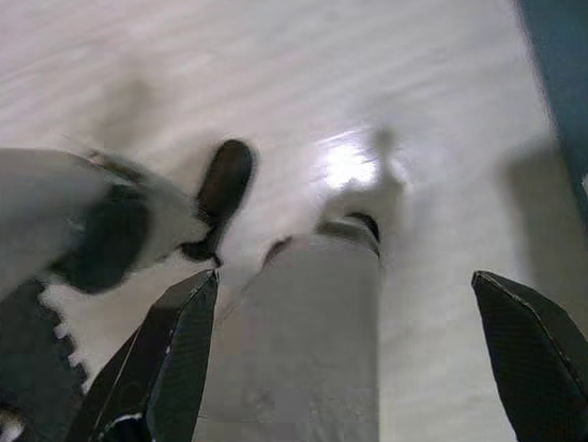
How far is pixel (567, 408) from me, looking through this camera in centimetres? -> The estimated depth of pixel (567, 408) from the camera is 7.0 cm.
Is pixel (462, 188) or pixel (76, 314) the nearer one? -> Out of pixel (462, 188) and pixel (76, 314), closest to the camera is pixel (462, 188).
I'd like to know the distance between pixel (545, 87) and pixel (76, 314). (Unit: centimetres) -> Pixel (545, 87) and pixel (76, 314) sit about 81.8 cm from each other.
In this image, which is closer: pixel (201, 115) or pixel (545, 87)? -> Depth-wise, of pixel (201, 115) and pixel (545, 87), the nearer is pixel (545, 87).
How far apart, point to point, are pixel (297, 164) and pixel (462, 188) in centimetres? -> The direct distance between pixel (297, 164) and pixel (462, 188) works out to 23.6 cm.
